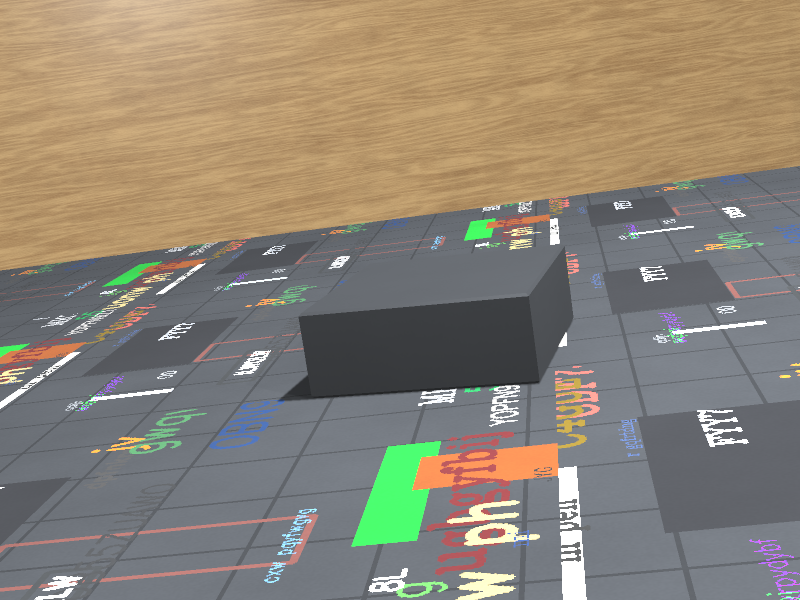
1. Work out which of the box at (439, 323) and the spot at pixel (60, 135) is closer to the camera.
the box at (439, 323)
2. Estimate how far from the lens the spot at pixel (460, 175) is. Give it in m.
2.69 metres
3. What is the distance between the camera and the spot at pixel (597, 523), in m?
0.24 metres
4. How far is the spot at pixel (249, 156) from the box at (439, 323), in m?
2.27 metres
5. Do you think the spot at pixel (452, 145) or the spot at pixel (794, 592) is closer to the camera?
the spot at pixel (794, 592)
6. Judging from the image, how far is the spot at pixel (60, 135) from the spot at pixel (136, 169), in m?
0.16 metres
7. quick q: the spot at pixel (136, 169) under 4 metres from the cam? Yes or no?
yes
